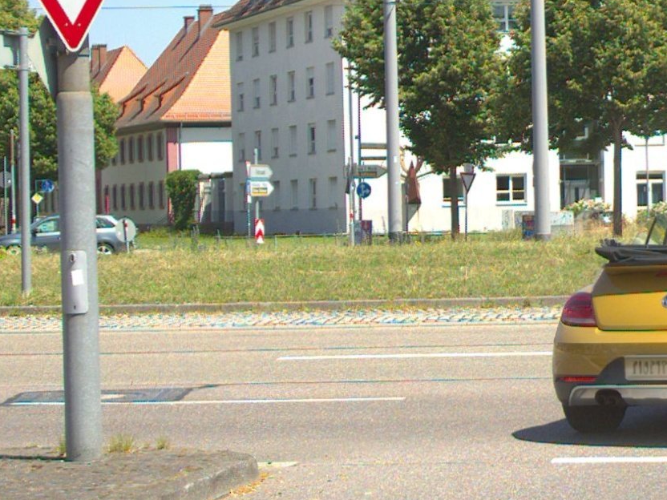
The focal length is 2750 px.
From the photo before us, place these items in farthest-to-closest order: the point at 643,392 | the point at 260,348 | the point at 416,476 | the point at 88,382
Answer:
1. the point at 260,348
2. the point at 88,382
3. the point at 643,392
4. the point at 416,476

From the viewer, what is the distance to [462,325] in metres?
27.7

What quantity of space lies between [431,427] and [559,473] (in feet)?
9.15

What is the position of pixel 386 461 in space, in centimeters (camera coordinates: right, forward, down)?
(30, 1577, 121)

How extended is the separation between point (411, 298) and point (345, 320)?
6.73 ft

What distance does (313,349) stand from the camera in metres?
24.7

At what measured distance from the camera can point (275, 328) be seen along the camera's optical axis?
2760 cm

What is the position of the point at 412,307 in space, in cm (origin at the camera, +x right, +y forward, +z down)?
(85, 2965, 61)

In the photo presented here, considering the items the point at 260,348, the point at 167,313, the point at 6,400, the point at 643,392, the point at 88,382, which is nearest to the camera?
the point at 643,392

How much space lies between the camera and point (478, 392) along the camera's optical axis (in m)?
19.9

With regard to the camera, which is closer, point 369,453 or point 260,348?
point 369,453

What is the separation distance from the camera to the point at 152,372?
2261 cm

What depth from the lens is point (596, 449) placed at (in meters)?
16.0

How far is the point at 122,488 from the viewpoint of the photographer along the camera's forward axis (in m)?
13.1

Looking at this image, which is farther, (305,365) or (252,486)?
(305,365)

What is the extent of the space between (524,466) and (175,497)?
3.01 metres

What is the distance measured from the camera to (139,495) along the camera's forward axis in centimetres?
1274

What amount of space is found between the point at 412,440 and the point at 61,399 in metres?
4.32

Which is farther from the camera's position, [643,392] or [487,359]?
[487,359]

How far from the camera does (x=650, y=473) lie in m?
14.7

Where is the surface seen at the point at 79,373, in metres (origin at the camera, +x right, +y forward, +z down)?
(-2.08, 22.77, 1.01)

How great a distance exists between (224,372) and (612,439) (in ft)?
21.9

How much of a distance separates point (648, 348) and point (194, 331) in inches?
495
